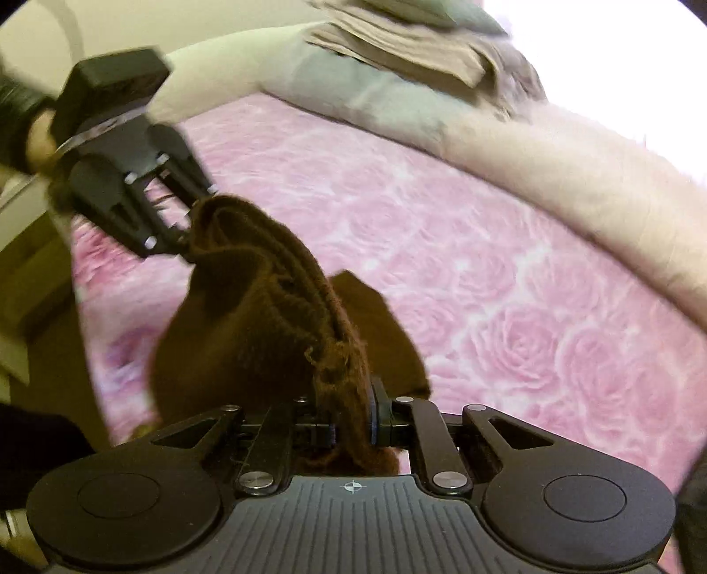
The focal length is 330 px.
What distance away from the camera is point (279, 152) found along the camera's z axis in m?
0.664

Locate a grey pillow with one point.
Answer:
(354, 92)

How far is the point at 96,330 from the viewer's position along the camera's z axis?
0.381 metres

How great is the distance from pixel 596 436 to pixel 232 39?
1431 millimetres

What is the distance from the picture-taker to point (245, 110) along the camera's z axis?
3.060ft

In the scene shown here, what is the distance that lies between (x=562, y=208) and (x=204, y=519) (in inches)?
23.75

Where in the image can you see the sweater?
(247, 326)

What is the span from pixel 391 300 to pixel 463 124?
42.4 cm

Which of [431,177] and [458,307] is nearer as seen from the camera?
[458,307]

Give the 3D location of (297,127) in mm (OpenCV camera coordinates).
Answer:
(-123, -458, 760)

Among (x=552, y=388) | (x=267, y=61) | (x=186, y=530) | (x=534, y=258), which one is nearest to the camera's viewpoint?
(x=186, y=530)

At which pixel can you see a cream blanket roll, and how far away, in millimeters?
(574, 185), 424 millimeters

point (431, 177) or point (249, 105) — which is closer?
point (431, 177)

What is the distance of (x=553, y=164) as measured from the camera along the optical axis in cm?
44.6

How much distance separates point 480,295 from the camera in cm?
37.4

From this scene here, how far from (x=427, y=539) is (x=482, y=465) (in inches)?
1.25

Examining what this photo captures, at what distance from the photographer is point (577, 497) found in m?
0.042

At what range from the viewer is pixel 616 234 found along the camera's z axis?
0.383m

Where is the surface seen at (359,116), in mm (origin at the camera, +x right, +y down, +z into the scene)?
(36, -446, 690)

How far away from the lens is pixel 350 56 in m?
0.705
